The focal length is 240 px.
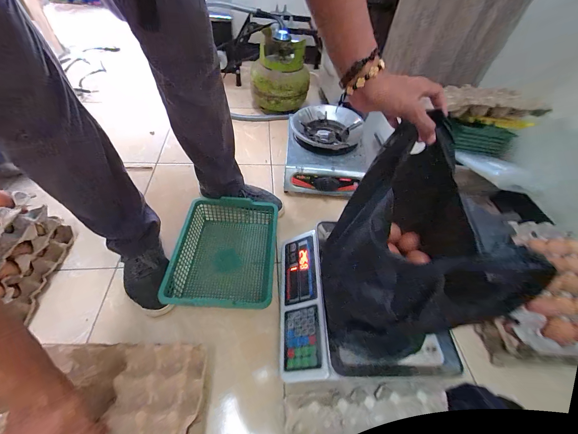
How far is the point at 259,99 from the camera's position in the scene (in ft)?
3.44

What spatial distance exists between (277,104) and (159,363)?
97.2 cm

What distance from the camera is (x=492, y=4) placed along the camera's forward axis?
0.70 metres

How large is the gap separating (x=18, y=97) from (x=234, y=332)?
517mm

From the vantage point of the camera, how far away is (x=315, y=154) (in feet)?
2.67

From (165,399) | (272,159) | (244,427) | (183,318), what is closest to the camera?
(165,399)

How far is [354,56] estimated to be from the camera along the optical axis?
0.991 feet

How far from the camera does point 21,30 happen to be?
0.950ft

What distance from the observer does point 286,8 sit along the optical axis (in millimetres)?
1260

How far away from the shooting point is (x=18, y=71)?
29.5 centimetres

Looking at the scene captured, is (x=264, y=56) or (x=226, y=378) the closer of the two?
(x=226, y=378)

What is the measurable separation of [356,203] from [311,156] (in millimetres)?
399

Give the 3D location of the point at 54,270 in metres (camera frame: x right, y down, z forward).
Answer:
(-0.562, 0.127, 0.583)

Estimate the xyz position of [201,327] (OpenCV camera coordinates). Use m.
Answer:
(-0.197, 0.245, 0.545)

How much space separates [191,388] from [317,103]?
125.6 centimetres

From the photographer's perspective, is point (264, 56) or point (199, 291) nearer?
point (199, 291)

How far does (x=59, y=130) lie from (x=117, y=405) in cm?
42.3

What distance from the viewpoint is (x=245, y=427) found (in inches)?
17.39

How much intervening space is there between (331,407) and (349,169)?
0.61 metres

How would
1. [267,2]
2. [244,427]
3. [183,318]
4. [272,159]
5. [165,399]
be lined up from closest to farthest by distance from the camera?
[165,399], [244,427], [183,318], [272,159], [267,2]

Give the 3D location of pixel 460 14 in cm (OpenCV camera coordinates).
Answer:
(55.0, -65.3, 78.6)

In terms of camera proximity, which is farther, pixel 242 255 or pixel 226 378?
pixel 242 255

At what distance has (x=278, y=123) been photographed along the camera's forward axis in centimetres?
104.7
